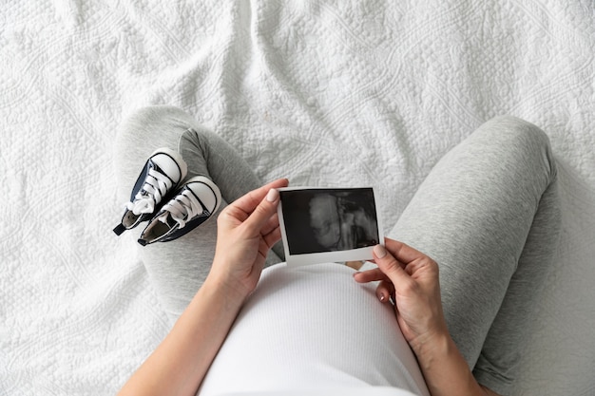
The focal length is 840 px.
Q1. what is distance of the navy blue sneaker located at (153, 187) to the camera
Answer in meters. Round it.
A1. approx. 0.97m

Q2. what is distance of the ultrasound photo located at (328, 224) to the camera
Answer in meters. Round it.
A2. approx. 0.87m

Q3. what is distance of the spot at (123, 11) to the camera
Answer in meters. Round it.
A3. approx. 1.21m

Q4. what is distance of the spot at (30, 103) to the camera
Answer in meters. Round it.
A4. approx. 1.20m

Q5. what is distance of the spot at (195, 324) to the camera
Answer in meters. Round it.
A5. approx. 0.84m

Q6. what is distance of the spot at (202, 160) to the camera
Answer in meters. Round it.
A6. approx. 1.02m

